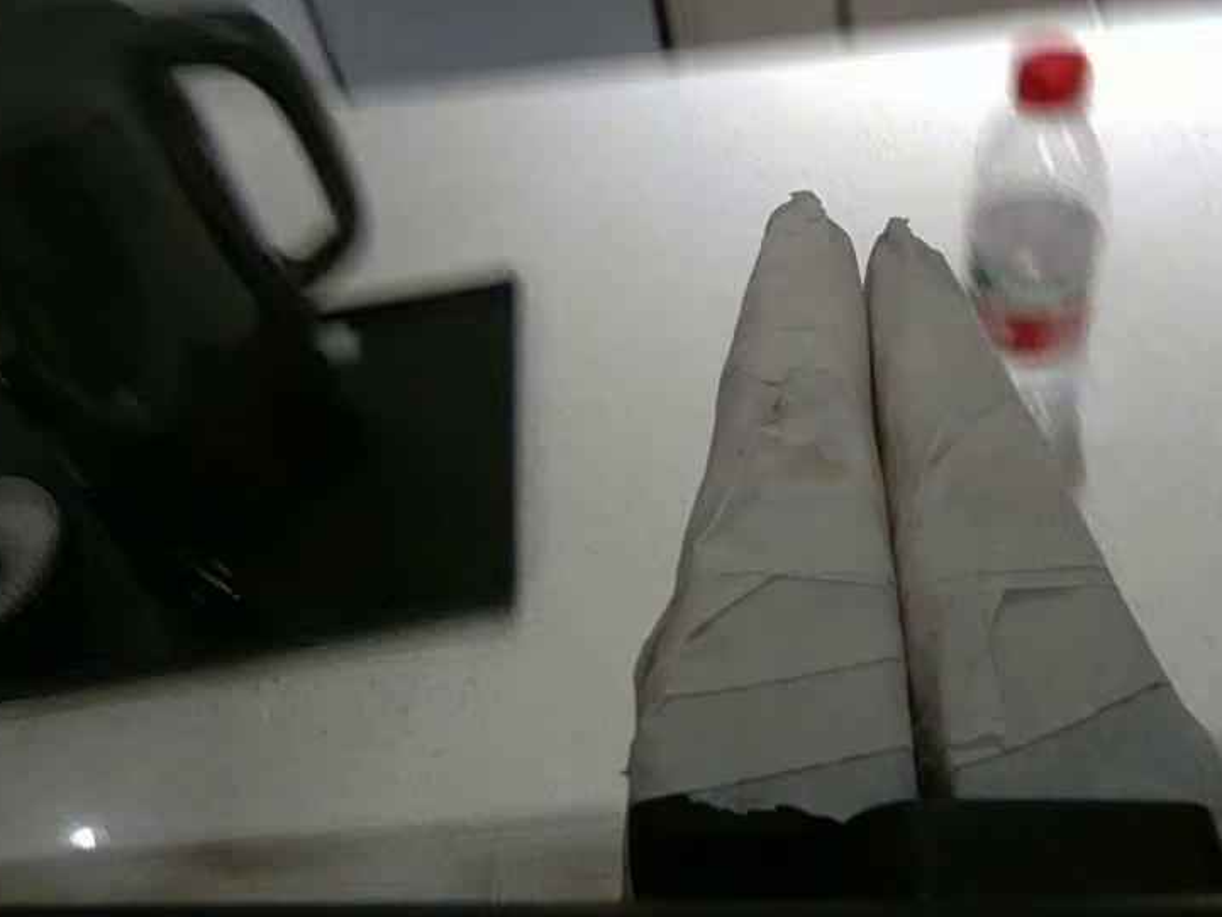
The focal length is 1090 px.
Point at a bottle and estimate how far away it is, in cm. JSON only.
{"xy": [1043, 165], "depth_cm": 45.9}
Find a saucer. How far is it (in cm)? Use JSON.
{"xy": [19, 509], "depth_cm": 56.9}
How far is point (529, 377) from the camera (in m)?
0.62
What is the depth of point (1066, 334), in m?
0.51
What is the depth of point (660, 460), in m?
0.57
